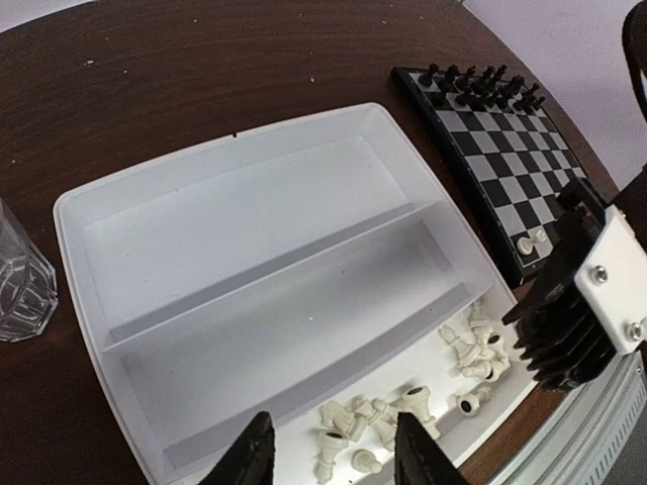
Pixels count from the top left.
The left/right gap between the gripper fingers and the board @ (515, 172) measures 203 millimetres right.
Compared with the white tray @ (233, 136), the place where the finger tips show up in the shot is lower.
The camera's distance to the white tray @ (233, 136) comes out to 224 millimetres.
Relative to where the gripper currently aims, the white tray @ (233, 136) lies 73 millimetres left and 68 millimetres up.
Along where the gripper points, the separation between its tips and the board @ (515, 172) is 289 millimetres.
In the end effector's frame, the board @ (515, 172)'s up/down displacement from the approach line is 29 millimetres up.
